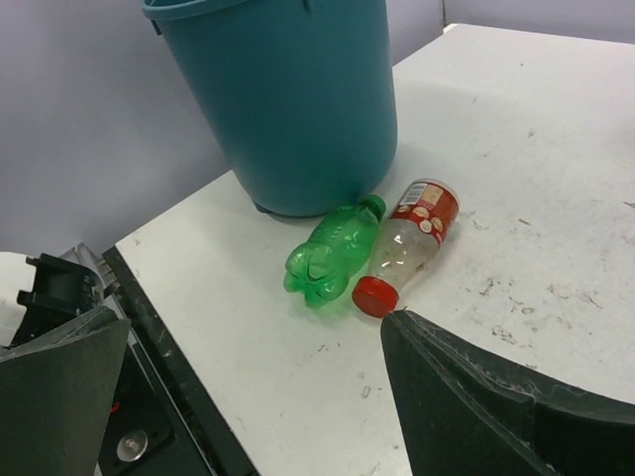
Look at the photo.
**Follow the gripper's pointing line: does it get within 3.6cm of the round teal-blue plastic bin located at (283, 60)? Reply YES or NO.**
NO

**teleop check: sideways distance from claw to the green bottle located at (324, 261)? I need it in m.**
Roughly 0.061m to the right for the green bottle located at (324, 261).

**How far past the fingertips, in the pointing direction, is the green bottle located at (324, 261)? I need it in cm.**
19.5cm in the pointing direction.

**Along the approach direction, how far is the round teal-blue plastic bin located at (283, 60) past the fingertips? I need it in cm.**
Roughly 30.5cm ahead of the tips.

